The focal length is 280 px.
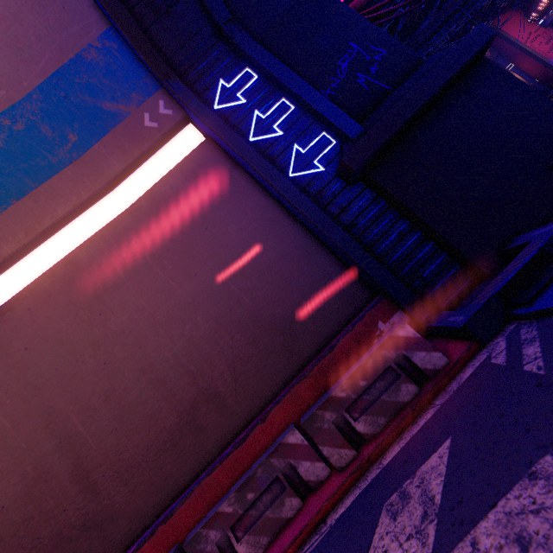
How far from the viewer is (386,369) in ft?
15.1

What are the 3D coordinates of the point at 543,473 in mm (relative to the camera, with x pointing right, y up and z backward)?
(2124, -1573, -2203)

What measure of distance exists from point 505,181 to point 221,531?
8.46 metres

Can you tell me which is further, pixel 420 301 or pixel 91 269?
pixel 91 269

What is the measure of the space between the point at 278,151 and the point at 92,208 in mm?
5489

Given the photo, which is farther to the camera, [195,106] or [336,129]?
[195,106]

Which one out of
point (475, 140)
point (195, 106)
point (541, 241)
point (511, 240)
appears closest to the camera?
point (541, 241)

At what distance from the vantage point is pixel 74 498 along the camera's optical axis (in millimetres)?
5840

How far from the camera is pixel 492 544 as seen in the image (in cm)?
209

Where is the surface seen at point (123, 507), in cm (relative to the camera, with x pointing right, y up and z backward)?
(-323, -489, -585)

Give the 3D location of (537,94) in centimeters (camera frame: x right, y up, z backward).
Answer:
(570, 398, -605)

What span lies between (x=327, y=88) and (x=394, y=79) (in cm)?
166

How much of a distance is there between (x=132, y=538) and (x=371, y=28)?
13.2m

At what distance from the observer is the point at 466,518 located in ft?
7.88

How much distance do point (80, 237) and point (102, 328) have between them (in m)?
2.84

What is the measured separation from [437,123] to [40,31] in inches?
356

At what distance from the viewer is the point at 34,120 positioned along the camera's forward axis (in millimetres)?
6766

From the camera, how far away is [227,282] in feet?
23.1

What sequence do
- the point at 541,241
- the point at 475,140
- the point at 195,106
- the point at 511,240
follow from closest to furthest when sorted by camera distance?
the point at 541,241 < the point at 511,240 < the point at 475,140 < the point at 195,106

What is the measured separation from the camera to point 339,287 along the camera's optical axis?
6797 mm

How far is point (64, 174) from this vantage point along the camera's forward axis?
7.23m

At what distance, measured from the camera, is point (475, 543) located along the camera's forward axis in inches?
86.0
